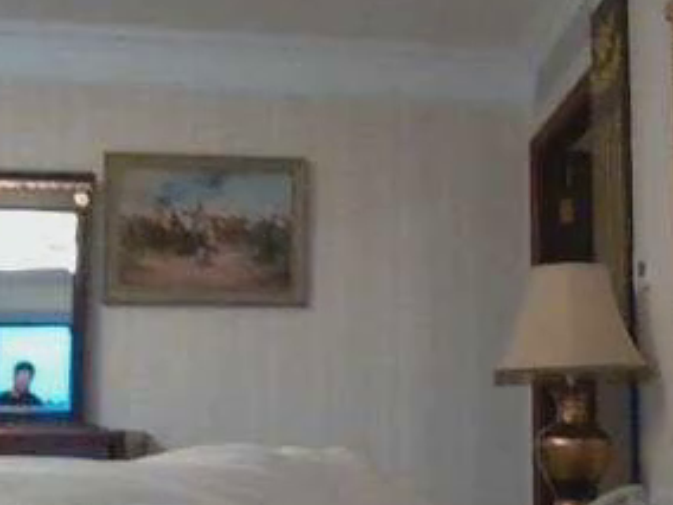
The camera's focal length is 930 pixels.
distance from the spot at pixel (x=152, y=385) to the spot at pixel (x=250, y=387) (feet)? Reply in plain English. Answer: I'd say 1.2 feet.
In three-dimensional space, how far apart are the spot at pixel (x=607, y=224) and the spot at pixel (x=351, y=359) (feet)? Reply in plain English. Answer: Roughly 4.1 feet in a straight line.
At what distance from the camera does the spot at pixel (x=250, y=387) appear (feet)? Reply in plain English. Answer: About 11.8 feet.
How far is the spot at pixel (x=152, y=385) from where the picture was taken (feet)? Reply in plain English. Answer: The camera is 11.8 feet from the spot at pixel (x=152, y=385).
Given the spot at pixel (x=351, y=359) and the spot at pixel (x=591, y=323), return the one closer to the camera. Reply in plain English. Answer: It's the spot at pixel (x=591, y=323).
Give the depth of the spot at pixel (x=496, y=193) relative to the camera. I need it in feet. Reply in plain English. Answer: The depth is 12.5 feet.
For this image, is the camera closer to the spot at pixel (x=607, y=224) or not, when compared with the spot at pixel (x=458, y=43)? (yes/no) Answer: Yes
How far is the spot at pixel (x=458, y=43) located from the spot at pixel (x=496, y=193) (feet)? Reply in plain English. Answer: Estimated: 2.0 feet.
